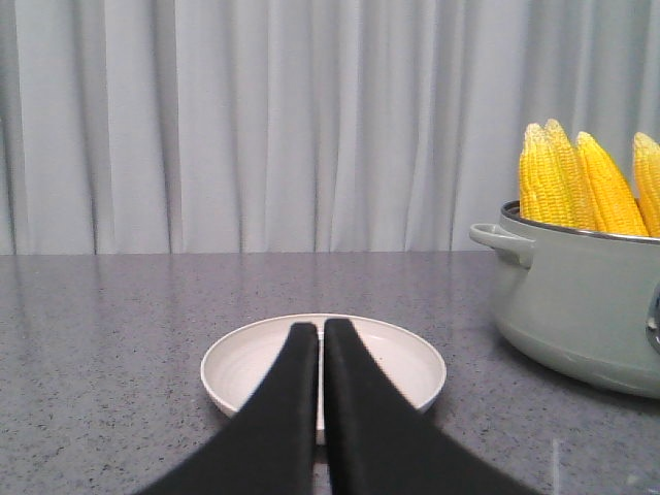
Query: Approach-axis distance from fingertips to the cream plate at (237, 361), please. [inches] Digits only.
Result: 10.6
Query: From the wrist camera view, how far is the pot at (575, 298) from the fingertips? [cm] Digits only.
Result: 35.2
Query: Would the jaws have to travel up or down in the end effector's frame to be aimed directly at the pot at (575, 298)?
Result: down
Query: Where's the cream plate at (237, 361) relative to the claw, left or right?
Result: left
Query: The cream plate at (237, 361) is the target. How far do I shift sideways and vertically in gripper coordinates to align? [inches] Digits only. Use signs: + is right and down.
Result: -2.6, 7.9
